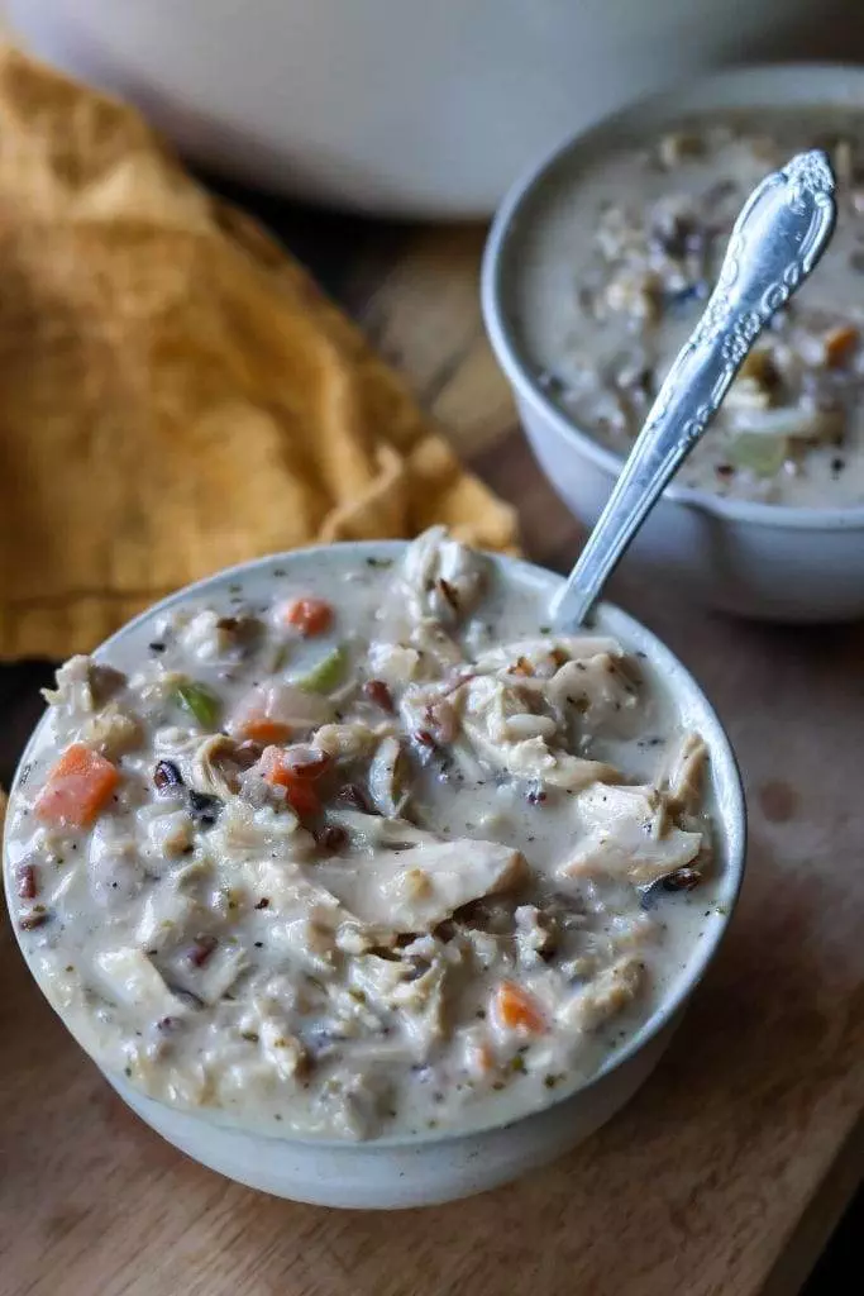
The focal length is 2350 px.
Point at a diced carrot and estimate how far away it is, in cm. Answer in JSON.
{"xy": [76, 789], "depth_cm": 41.1}
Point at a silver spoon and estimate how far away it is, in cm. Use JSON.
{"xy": [710, 361], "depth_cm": 45.8}
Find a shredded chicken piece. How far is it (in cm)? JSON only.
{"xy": [421, 880], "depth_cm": 39.3}
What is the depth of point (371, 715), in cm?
42.8
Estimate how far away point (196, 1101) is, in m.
0.376
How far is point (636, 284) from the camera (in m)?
0.507
